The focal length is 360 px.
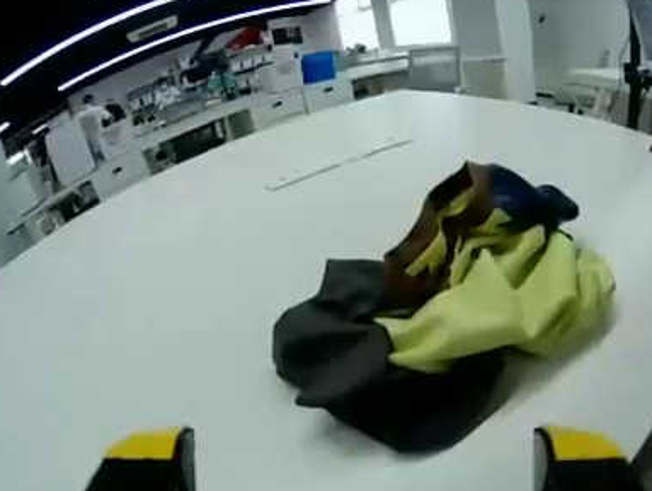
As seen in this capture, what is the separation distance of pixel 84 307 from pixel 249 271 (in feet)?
0.903

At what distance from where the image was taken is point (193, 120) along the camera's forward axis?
250.2 cm

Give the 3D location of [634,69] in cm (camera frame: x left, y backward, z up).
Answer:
(-81.3, -61.6, 52.1)

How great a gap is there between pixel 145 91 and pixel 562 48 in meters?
6.353

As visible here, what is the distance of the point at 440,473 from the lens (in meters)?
0.159

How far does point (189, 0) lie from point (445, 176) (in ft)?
20.167

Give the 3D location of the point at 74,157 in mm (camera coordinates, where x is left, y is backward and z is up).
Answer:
(1690, -1916, 624)

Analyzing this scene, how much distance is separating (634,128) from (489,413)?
1.031 metres

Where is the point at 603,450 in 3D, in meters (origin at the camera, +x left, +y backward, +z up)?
(-0.080, -0.068, -0.058)

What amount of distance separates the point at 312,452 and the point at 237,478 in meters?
0.052

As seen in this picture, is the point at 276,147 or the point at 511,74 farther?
the point at 511,74

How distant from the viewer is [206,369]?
273 mm

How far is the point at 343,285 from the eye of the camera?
0.878 ft

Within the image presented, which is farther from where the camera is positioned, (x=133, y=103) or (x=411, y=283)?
(x=133, y=103)

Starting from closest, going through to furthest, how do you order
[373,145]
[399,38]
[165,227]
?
1. [165,227]
2. [373,145]
3. [399,38]

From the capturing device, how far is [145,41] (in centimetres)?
495.6

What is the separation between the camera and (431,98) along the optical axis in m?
1.059

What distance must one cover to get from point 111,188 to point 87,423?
7.295 ft

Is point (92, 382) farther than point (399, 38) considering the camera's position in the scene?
No

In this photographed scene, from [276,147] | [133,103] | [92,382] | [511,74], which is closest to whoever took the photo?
[92,382]

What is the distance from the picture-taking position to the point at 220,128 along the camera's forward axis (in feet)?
10.743

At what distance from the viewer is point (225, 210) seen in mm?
572

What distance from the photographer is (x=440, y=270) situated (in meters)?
0.247
